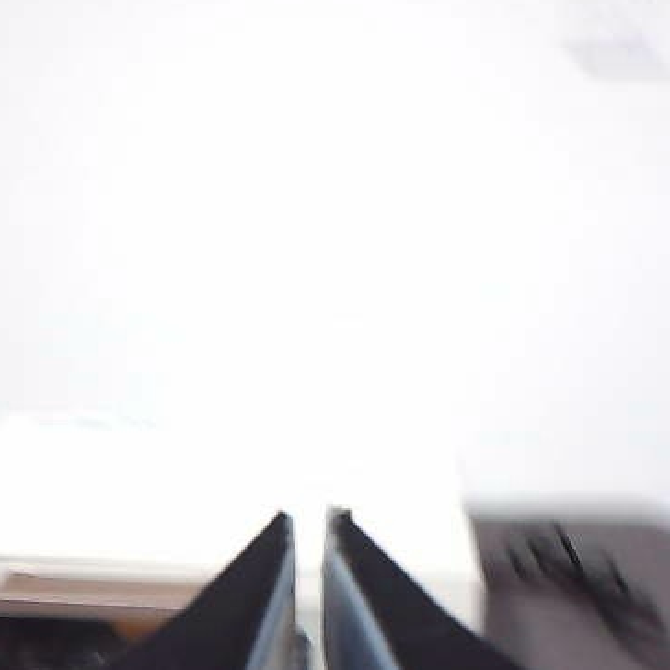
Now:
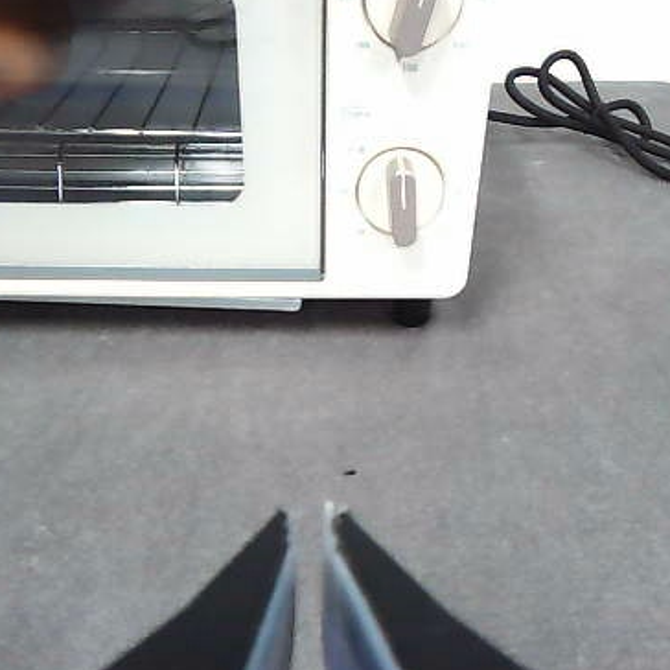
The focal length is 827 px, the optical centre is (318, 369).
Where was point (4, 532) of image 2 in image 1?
out of view
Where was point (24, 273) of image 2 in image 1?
out of view
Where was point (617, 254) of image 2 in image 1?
out of view
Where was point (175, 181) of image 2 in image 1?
out of view
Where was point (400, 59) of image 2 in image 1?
out of view
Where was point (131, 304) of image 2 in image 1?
out of view
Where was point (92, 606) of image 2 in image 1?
out of view
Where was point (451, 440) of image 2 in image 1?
out of view
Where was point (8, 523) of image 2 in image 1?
out of view
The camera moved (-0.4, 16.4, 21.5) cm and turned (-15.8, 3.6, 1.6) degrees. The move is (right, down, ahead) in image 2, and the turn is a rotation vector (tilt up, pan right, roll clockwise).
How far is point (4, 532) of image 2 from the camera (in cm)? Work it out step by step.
Same point in image 1: out of view, so can't triangulate
Estimated depth ≈ 28.8 cm
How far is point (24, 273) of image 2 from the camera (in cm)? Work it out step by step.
Same point in image 1: out of view, so can't triangulate
Estimated depth ≈ 36.9 cm
